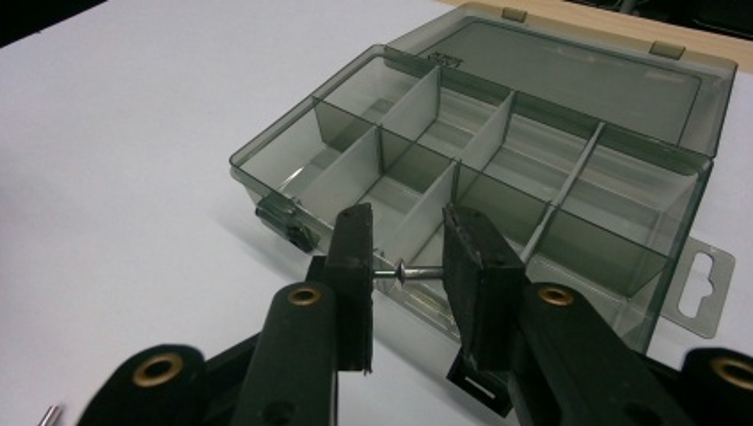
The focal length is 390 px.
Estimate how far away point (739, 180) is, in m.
0.218
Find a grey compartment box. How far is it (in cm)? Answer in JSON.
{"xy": [514, 119], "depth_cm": 22.8}
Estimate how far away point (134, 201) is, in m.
0.243
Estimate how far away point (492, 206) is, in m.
0.191
